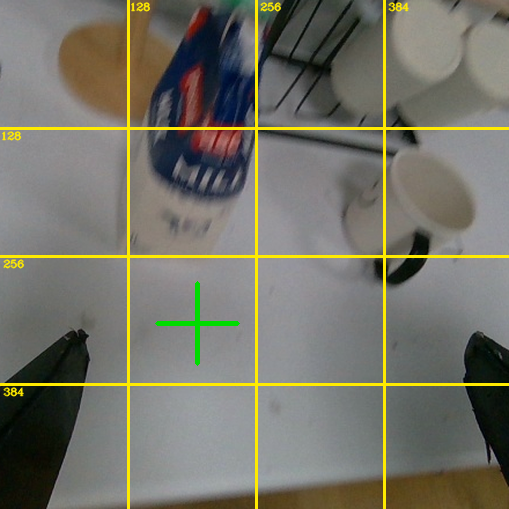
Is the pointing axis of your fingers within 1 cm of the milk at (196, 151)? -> No
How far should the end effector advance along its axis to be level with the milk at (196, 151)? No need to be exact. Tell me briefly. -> Estimated 16 cm.
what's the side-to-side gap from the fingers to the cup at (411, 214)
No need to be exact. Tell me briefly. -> Probably 14 cm right.
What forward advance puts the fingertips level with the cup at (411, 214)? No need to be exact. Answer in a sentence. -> The cup at (411, 214) is 26 cm ahead.
